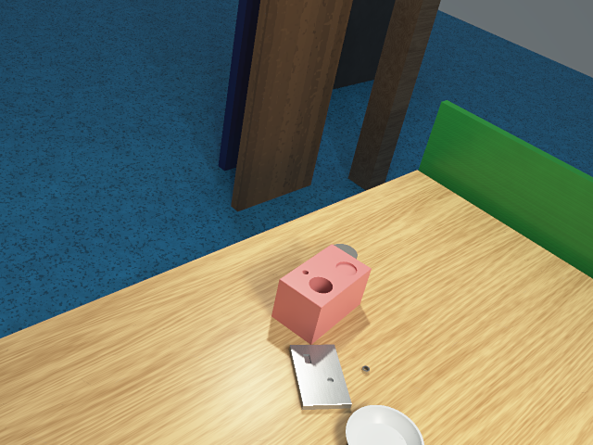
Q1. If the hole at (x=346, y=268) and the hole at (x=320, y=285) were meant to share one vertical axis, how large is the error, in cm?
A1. 5.8 cm

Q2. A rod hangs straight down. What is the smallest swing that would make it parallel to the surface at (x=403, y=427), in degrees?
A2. 45 deg

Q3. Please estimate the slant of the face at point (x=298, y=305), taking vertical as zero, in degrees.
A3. 0 deg

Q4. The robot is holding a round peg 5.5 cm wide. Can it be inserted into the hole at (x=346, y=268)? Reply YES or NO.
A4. NO

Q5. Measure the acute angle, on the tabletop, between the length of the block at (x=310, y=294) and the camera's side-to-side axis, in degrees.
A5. 51 deg

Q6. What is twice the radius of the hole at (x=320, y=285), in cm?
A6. 3.3 cm

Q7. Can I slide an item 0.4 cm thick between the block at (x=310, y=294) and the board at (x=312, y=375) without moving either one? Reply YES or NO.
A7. YES

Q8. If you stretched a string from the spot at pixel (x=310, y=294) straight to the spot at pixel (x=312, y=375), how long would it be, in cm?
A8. 10.5 cm

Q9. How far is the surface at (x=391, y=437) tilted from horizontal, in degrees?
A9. 0 deg

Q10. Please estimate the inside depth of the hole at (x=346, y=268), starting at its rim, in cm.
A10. 0.4 cm

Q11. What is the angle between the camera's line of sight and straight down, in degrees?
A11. 55 deg

